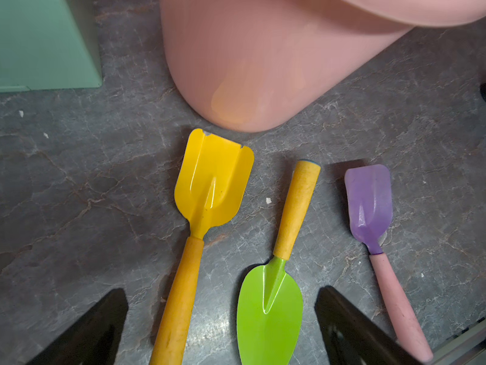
Input: Which way, left or right in the image, would the yellow shovel be shoved if the yellow handle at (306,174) were pushed straight into it?
Output: left
Input: Should a gripper that must stay clear of the yellow handle avoid moving right from the yellow shovel, as seen by the camera?
Output: yes
